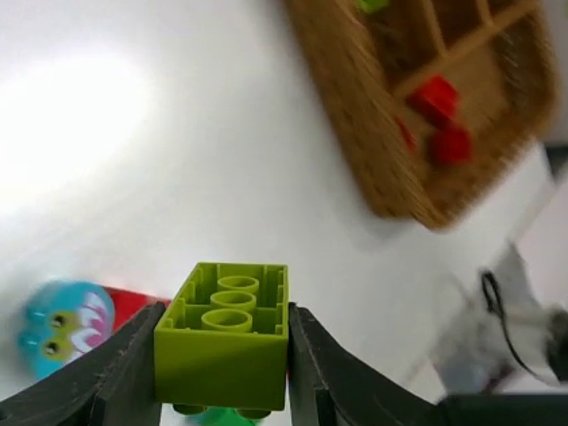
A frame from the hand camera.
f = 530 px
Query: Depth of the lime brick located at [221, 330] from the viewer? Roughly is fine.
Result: Around 13 centimetres.
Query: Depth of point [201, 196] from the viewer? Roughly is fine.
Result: Around 38 centimetres.
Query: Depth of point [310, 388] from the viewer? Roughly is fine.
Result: Around 9 centimetres.
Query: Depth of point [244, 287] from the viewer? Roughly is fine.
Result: Around 16 centimetres.
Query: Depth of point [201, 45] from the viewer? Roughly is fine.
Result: Around 38 centimetres.
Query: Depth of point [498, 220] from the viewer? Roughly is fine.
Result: Around 64 centimetres.
